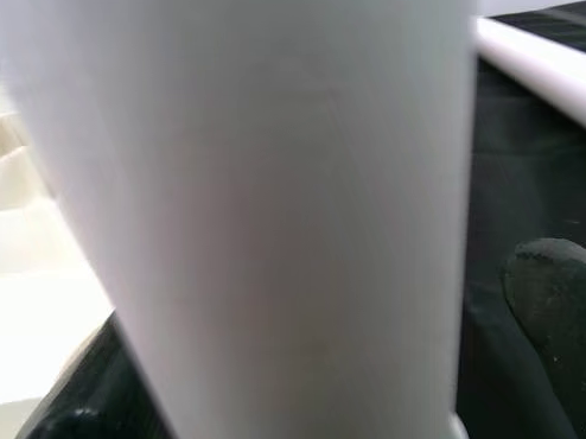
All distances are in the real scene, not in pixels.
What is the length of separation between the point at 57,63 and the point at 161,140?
0.015 metres

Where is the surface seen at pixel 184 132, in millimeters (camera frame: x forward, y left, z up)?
(57, 13, 10)

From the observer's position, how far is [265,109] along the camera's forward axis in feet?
0.180

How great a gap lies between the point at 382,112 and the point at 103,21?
3.2cm

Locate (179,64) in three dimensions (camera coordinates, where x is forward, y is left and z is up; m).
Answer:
(0.054, 0.012, 0.017)

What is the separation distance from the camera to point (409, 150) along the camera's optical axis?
2.27 inches

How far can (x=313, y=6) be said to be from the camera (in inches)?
1.95

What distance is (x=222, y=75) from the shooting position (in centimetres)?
5.4

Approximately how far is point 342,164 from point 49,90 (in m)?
0.037

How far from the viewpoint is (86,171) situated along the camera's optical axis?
63 millimetres

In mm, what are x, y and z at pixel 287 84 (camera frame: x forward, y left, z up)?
(53, 1, 15)

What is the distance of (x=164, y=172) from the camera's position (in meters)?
0.059

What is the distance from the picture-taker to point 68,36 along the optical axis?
2.22 inches

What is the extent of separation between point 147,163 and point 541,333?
73 mm

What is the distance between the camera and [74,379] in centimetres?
6.7

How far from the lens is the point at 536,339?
0.292 feet
